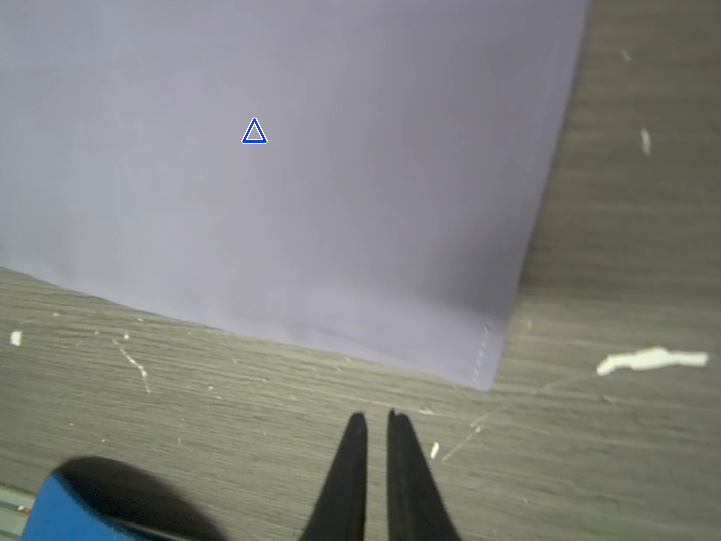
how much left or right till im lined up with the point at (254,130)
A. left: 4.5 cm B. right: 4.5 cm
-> A
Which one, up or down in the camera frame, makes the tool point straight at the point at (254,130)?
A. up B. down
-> A
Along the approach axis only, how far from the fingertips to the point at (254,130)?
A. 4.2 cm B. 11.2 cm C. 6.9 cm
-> C
